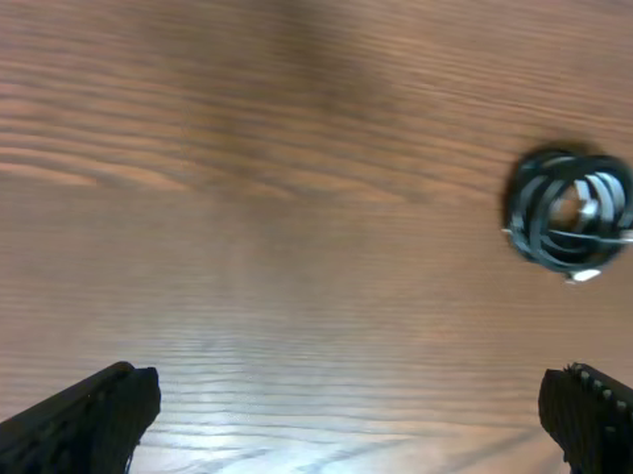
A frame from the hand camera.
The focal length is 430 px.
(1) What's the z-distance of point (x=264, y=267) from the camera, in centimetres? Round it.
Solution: around 32 cm
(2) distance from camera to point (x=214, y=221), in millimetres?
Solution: around 315 mm
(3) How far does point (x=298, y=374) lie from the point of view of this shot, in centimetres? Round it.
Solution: around 32 cm
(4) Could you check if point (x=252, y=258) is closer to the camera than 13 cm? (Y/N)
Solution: N
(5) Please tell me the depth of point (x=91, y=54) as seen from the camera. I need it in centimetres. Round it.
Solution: around 31 cm
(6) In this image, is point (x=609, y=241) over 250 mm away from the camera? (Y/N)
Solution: Y
